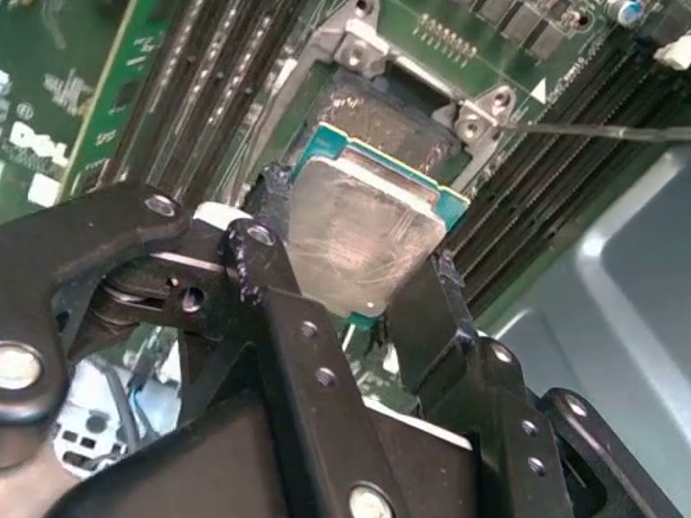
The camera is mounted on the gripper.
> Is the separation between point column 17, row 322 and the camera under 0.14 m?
yes
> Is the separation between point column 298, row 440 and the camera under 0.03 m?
no
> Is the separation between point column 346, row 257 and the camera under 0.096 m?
no
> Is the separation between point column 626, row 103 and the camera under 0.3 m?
yes
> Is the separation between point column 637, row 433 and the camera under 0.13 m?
no
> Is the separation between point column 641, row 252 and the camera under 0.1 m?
no
